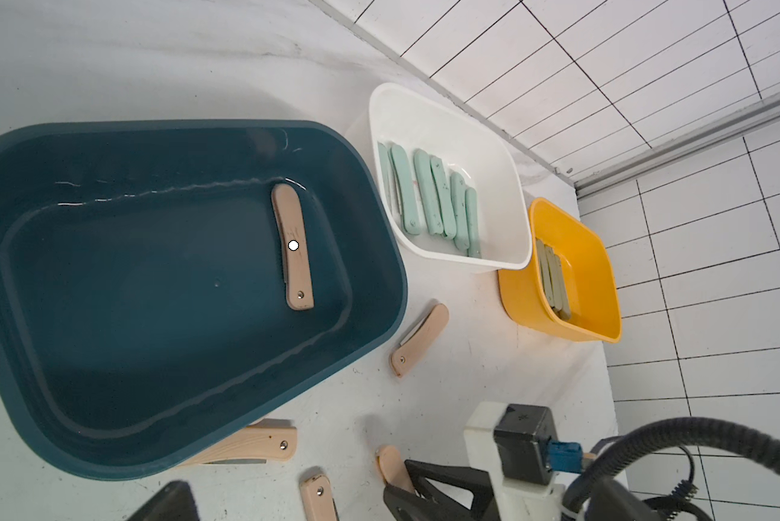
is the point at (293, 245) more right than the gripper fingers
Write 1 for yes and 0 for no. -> 0
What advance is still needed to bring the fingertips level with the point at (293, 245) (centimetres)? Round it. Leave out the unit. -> 23
